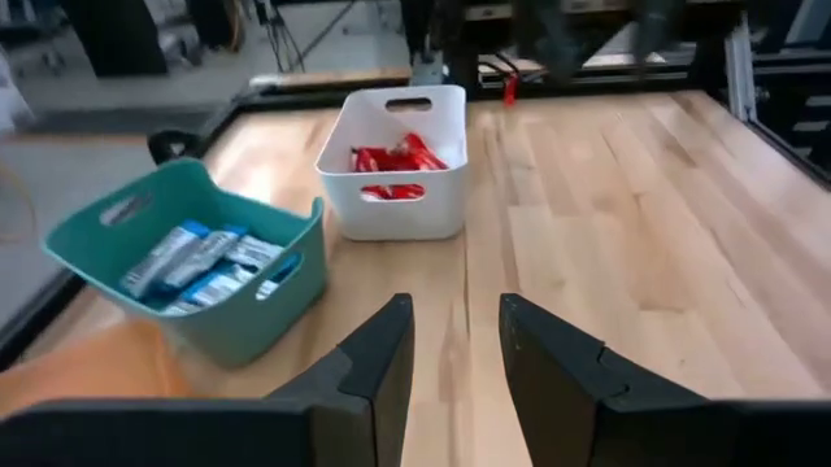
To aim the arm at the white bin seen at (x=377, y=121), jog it 0.06 metres to the left and 0.01 metres up.
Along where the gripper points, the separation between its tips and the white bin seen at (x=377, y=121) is 0.44 metres.
